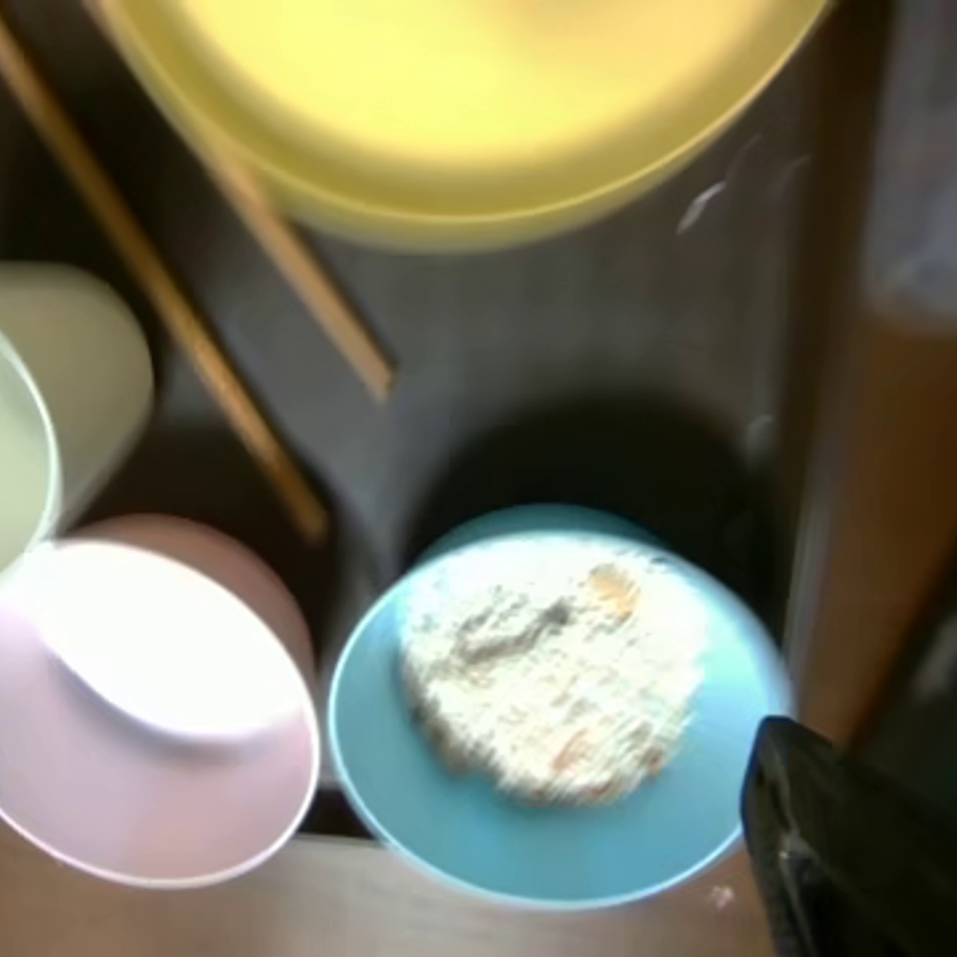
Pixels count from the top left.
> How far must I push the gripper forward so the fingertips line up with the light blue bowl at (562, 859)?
about 4.6 inches
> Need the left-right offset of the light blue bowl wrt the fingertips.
right 2.4 inches
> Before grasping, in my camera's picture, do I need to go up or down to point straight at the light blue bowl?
down
